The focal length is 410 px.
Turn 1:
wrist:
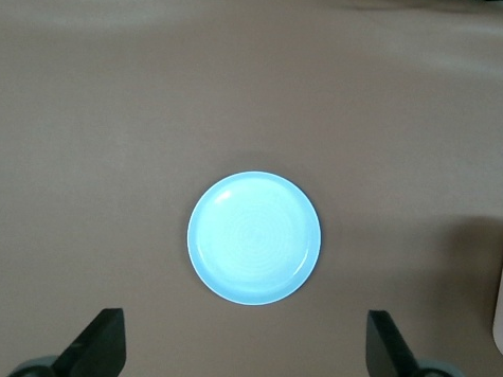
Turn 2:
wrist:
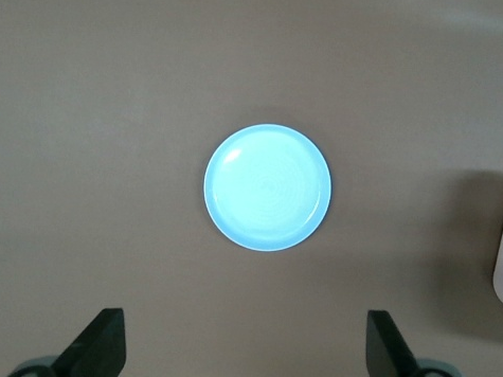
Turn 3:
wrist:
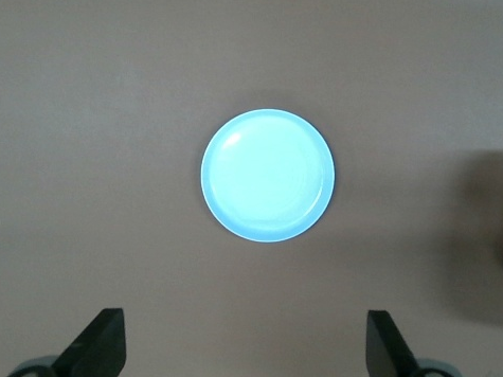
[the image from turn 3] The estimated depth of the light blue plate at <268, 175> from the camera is 584 millimeters.
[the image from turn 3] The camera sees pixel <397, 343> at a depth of 123 millimeters.
